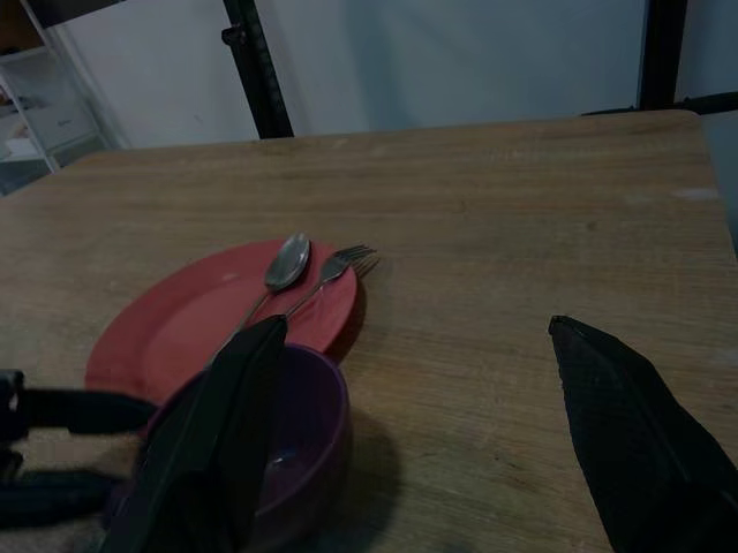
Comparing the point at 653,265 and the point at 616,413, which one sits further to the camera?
the point at 653,265

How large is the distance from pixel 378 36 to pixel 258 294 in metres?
0.73

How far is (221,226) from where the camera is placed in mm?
568

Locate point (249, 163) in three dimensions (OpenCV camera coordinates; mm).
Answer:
(-198, -178, 772)

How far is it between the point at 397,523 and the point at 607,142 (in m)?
0.48

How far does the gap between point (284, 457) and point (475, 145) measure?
476mm

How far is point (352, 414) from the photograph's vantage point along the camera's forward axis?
0.28 m

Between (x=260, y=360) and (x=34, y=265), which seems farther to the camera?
(x=34, y=265)

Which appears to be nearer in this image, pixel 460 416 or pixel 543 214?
pixel 460 416

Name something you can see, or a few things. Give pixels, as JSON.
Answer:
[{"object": "cup", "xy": [305, 426]}]

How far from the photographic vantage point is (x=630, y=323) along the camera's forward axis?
28.8 centimetres

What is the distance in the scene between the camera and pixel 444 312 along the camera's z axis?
0.34 metres

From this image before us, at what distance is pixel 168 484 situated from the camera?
0.06 metres

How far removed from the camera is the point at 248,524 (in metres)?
0.07

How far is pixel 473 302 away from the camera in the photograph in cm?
34.4

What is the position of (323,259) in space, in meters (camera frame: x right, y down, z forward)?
(-0.040, -0.010, 0.407)

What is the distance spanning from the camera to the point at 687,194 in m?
0.40

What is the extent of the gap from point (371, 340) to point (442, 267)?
0.10 m
